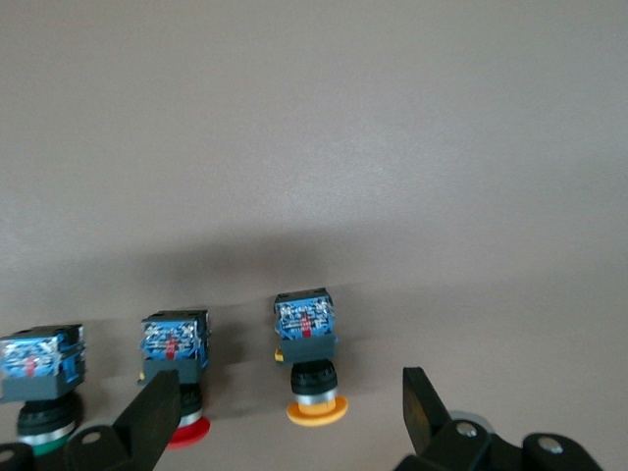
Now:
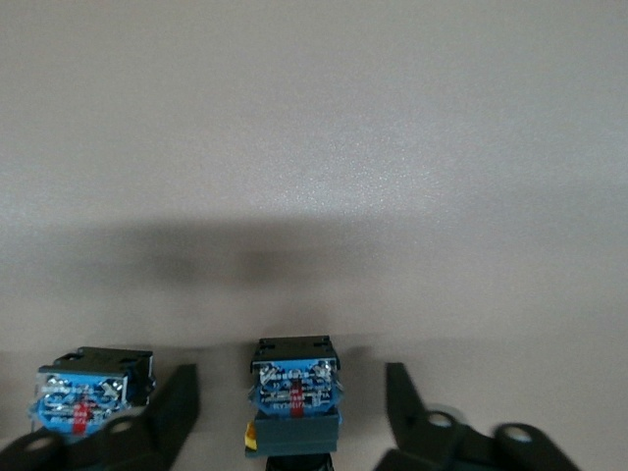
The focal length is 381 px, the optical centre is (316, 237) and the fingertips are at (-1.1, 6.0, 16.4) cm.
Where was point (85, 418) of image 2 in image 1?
[174, 349]
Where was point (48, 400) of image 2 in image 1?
[149, 340]
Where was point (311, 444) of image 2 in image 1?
[318, 353]
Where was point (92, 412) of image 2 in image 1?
[177, 345]
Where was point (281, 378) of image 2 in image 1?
[294, 312]
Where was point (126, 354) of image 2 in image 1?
[191, 311]
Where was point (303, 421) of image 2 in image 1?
[311, 339]
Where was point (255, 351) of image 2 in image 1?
[276, 299]
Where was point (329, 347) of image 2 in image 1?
[325, 293]
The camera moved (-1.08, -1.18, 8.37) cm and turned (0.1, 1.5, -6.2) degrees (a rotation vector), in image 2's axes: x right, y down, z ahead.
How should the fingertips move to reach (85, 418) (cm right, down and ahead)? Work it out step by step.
Same point in image 1: (174, 349)
Lens distortion: small
Without the rotation = (174, 349) rotated by (-0.1, -1.5, 6.2) degrees = (151, 334)
Shift in y = 334 - 418 = -84 px
Pixels from centre = 334 - 237 = 97 px
Depth = (focal length * move down - pixels from centre * move ahead) / shift = (381 * (-1.18) - 97 * 8.37) / (-84) = (-449.58 - 811.89) / (-84) = -1261.47 / (-84) = 15.0 cm
Right of the camera = (x - centre x) * depth / focal length = (85 - 316) * 15.0 / 381 = -9.1 cm
Down from the camera = (y - centre y) * depth / focal length = (418 - 237) * 15.0 / 381 = 7.1 cm
From the fingertips = (right, down, depth) - fingertips = (-9.1, 7.1, 15.0) - (-1.1, 6.0, 16.4) = (-8.0, 1.1, -1.4) cm
Between the fingers? no
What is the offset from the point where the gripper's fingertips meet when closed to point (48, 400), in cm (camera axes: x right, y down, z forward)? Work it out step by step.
Same point in image 1: (149, 340)
Lens distortion: small
Without the rotation = (149, 340) rotated by (-0.1, -1.5, 6.2) degrees = (127, 323)
Shift in x = 127 - 48 = 79 px
Pixels from centre = 127 - 316 = -189 px
Depth = (focal length * move right - pixels from centre * move ahead) / shift = (381 * (-1.08) - (-189) * 8.37) / 79 = (-411.48 - (-1581.93)) / 79 = 1170.45 / 79 = 14.8 cm
Right of the camera ≈ -10.5 cm
Down from the camera ≈ 6.5 cm
From the fingertips = (right, down, depth) - fingertips = (-10.5, 6.5, 14.8) - (-1.1, 6.0, 16.4) = (-9.4, 0.5, -1.6) cm
Between the fingers? no
